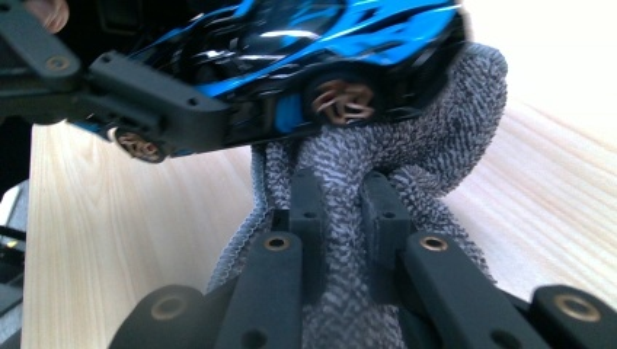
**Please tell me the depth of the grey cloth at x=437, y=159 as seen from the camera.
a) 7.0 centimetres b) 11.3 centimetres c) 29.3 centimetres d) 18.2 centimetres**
b) 11.3 centimetres

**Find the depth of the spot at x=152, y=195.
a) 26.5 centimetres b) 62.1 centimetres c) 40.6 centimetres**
a) 26.5 centimetres

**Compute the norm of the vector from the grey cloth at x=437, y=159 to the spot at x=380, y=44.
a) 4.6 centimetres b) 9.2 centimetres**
a) 4.6 centimetres

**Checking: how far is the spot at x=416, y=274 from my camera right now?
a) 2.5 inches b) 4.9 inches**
a) 2.5 inches

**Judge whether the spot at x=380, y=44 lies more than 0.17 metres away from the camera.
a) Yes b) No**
b) No

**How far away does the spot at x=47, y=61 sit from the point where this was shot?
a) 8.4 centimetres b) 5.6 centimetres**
a) 8.4 centimetres

